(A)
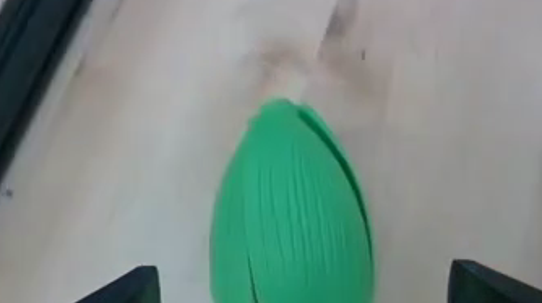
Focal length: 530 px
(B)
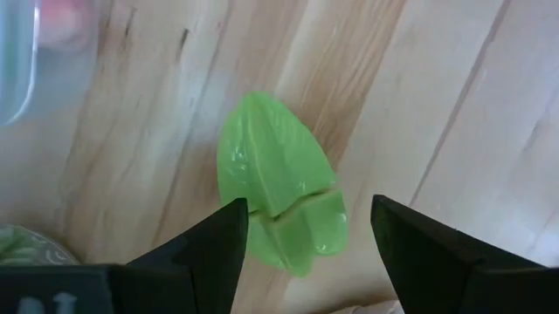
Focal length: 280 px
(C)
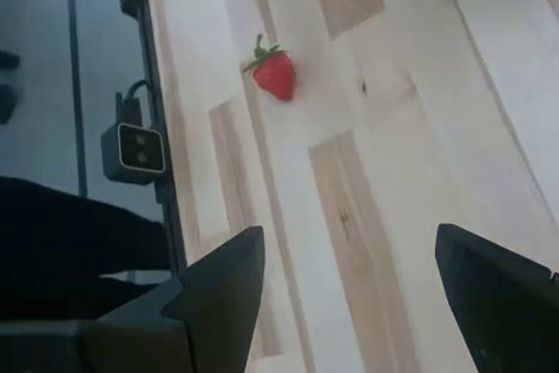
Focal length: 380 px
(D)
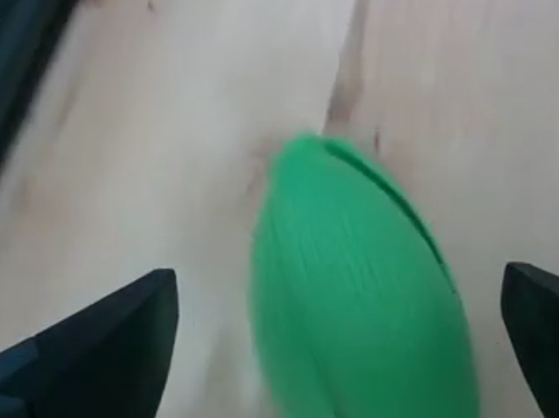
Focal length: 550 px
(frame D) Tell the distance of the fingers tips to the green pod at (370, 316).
0.9 centimetres
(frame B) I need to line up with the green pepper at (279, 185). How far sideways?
left by 1.1 centimetres
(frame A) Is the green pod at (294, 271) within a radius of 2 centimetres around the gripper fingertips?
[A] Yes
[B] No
[B] No
